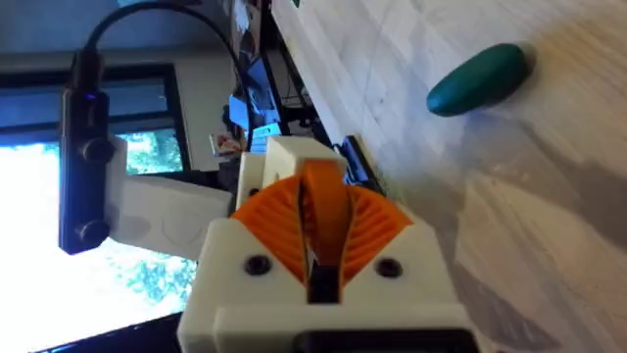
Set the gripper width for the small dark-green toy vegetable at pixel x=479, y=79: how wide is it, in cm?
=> 4 cm wide.
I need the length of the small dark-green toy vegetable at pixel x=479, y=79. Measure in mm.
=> I make the small dark-green toy vegetable at pixel x=479, y=79 about 77 mm.
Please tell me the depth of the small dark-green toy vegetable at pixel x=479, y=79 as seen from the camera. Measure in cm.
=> It's about 24 cm away.
